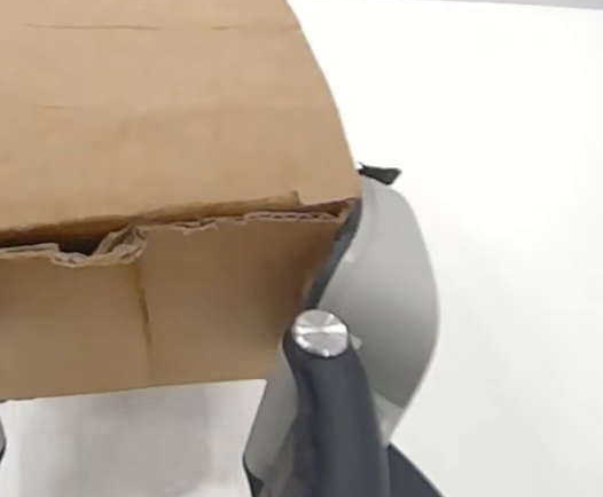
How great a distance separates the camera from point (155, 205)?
0.089 metres

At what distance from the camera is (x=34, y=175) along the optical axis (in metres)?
0.086

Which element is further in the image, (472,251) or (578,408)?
(472,251)

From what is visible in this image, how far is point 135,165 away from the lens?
3.61 inches

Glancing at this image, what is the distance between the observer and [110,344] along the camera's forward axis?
110mm

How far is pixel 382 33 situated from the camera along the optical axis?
0.336 m

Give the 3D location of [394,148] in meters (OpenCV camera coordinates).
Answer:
(0.041, -0.046, 0.280)

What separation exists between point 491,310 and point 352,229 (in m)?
0.146

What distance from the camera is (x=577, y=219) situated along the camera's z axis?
0.265 metres

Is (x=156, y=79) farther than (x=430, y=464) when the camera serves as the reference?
No

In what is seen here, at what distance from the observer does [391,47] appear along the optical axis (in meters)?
0.328

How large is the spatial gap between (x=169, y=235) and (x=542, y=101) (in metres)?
0.269

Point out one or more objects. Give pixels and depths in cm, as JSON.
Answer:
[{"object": "carton", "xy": [107, 108], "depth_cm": 9.7}]

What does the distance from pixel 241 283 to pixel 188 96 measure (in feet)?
0.121

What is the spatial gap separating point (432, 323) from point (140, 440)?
0.405 feet

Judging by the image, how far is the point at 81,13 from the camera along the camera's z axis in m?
0.108

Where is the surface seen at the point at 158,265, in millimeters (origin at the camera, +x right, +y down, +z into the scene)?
(-26, 4, 96)

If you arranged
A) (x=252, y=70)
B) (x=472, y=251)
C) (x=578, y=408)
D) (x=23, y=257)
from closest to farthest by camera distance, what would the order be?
(x=23, y=257), (x=252, y=70), (x=578, y=408), (x=472, y=251)
